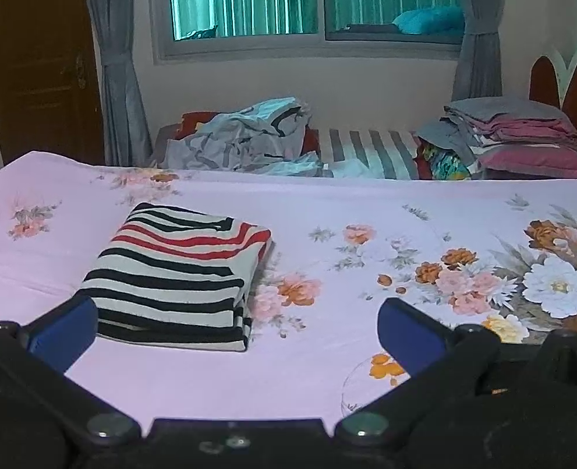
* **depth separation the point at column 274, row 247 to the point at column 334, row 83:** 1.4 metres
* **depth of the point at column 473, row 118:** 1.4 metres
* **larger camera distance the point at column 193, row 185 or the point at column 501, row 65:** the point at column 501, row 65
* **estimated depth of the point at column 377, row 23:** 2.1 metres
* **range the point at column 274, row 247 to the point at column 440, row 82:** 1.8 metres
* **the point at column 193, row 185 → the point at column 473, row 118 length:** 1.1 metres
